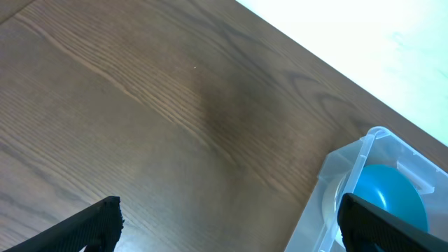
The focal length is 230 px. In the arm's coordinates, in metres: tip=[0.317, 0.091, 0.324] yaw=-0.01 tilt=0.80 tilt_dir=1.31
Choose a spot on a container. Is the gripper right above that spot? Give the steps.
Container: pixel (380, 148)
Going straight down, the gripper lands at: (177, 200)
Gap right in the image ≈ 0.350 m
Gap up in the image ≈ 0.093 m
Image right, in the arm's axes = (cos(yaw), sin(yaw)) = (cos(-0.01), sin(-0.01)) = (1.000, -0.010)
Image up, in the arm's axes = (-sin(yaw), cos(yaw)) = (0.010, 1.000)
Move = gap right · image right + gap up · image up = 0.350 · (1.000, -0.010) + 0.093 · (0.010, 1.000) = (0.351, 0.089) m
Goal = tip + move = (0.317, 0.091) + (0.351, 0.089) = (0.668, 0.180) m
Distance to move = √(0.351² + 0.089²) = 0.362 m
Lined up (within 0.02 m)? 0.362 ≥ 0.02, so no
